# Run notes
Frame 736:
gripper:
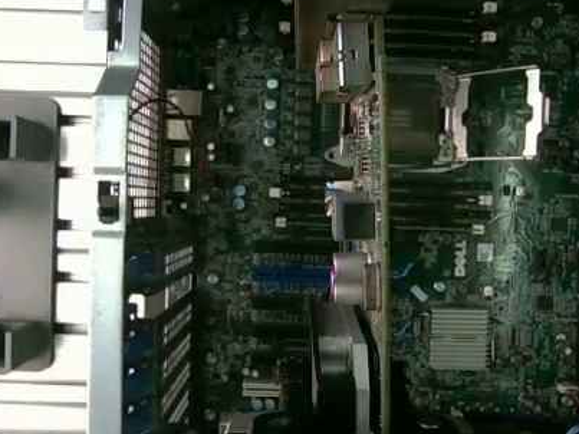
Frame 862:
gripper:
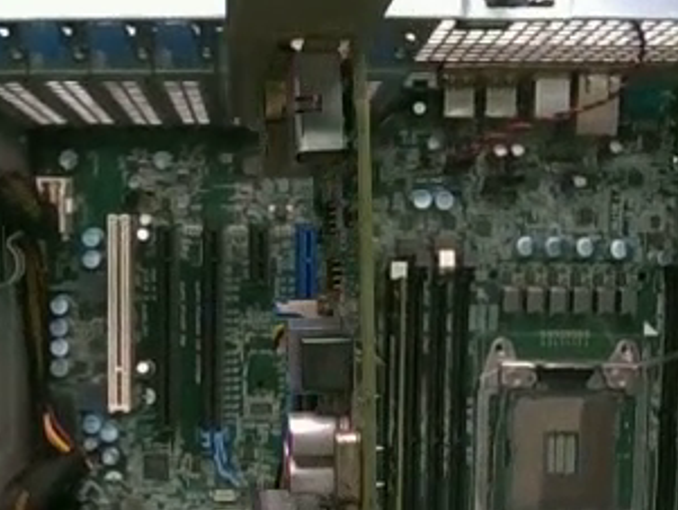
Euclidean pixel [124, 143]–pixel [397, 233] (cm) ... 12.7
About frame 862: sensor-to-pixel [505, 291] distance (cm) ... 40.0
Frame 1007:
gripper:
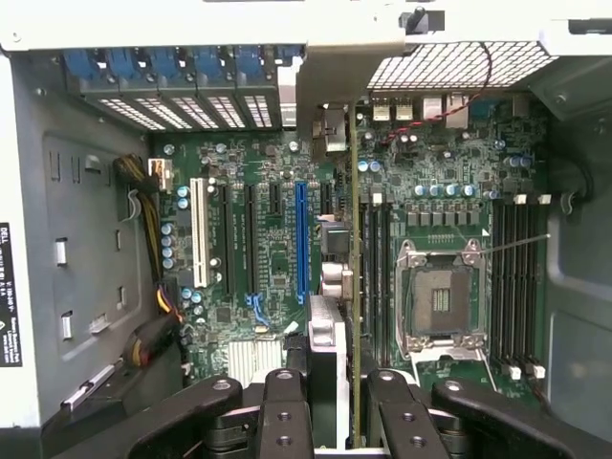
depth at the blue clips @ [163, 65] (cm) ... 18.3
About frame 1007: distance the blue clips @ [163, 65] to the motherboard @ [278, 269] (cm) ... 17.7
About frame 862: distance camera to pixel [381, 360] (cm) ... 39.7
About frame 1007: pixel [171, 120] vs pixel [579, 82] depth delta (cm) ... 4.1
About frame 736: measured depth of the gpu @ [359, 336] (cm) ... 13.0
